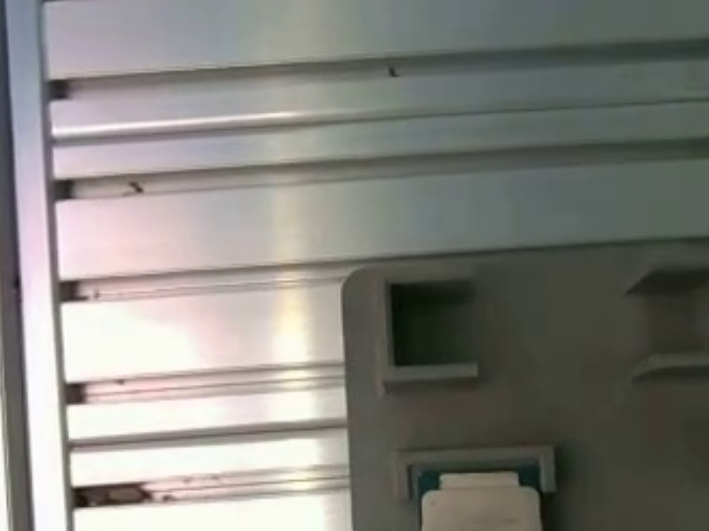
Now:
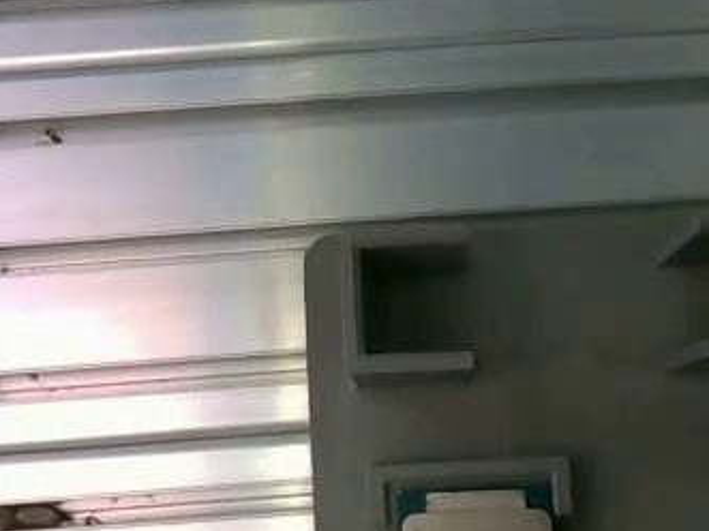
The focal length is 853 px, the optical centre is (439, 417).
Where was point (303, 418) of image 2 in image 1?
[340, 416]
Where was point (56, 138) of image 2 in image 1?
[140, 189]
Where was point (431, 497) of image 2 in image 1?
[444, 478]
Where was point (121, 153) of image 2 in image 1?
[192, 202]
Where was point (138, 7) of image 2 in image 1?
[205, 83]
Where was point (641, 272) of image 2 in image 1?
[611, 298]
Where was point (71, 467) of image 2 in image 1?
[152, 455]
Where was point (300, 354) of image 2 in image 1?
[338, 364]
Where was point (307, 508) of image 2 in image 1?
[343, 488]
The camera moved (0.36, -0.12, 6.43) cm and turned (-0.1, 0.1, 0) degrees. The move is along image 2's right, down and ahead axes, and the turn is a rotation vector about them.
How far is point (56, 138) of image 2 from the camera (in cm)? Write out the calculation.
Same point in image 1: (140, 189)
Lens distortion: small
Corrected for the turn = (140, 189) rotated by (0.1, -0.1, 0) degrees = (138, 187)
Parallax in x = 138 − 56 = 82 px
Pixels from centre = 138 − 439 = -301 px
Depth = (focal length × move right − pixels from centre × move ahead) / parallax = (853 × 0.36 − (-301) × 6.43) / 82 = (307.08 − (-1935.43)) / 82 = 2242.51 / 82 = 27.3 cm
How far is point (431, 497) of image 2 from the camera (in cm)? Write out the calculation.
Same point in image 1: (444, 478)
Lens distortion: small
Corrected for the turn = (444, 478) rotated by (0.1, -0.1, 0) degrees = (443, 477)
Parallax in y = 477 − 497 = -20 px
Pixels from centre = 477 − 417 = 60 px
Depth = (focal length × move down − pixels from centre × move ahead) / parallax = (853 × (-0.12) − 60 × 6.43) / (-20) = (-102.36 − 385.8) / (-20) = -488.16 / (-20) = 24.4 cm
